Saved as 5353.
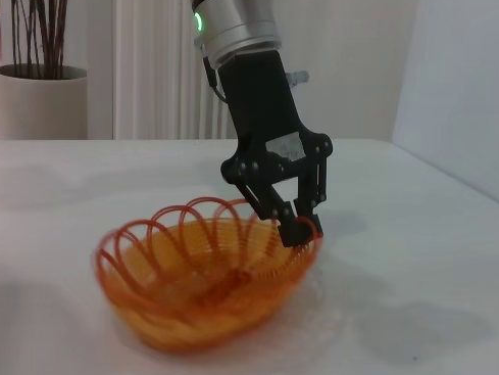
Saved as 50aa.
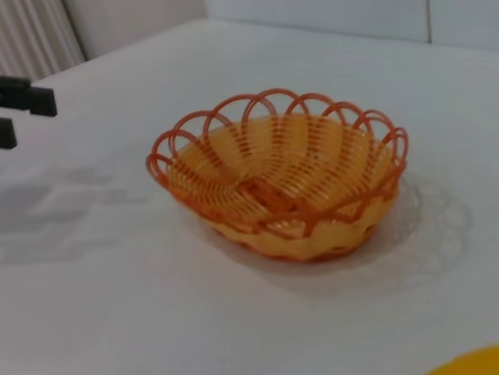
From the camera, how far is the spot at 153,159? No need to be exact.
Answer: In camera coordinates, the spot at 153,159 has a depth of 40cm.
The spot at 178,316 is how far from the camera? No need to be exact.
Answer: The camera is separated from the spot at 178,316 by 31cm.
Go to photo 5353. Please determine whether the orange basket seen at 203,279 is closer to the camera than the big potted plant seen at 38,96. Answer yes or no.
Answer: yes
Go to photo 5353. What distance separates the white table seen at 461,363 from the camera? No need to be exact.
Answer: From the lens, the white table seen at 461,363 is about 38cm away.
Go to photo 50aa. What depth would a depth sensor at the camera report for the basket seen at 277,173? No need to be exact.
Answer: The scene depth at the basket seen at 277,173 is 40cm.
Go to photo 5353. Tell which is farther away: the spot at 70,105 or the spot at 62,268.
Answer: Comparing the spot at 70,105 with the spot at 62,268, the object at greater depth is the spot at 70,105.
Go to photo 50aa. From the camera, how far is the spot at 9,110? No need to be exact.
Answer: The spot at 9,110 sits 70cm from the camera.
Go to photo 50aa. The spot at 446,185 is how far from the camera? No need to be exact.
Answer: Along the camera's viewing axis, the spot at 446,185 is 36cm out.
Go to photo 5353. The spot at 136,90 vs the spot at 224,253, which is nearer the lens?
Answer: Of the spot at 224,253 and the spot at 136,90, the one nearer the lens is the spot at 224,253.
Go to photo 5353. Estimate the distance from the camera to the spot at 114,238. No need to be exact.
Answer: Relative to the camera, the spot at 114,238 sits at a depth of 46cm.
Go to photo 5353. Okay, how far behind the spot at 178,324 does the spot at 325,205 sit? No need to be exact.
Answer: Subtracting the depth of the spot at 178,324 from that of the spot at 325,205 gives 26cm.
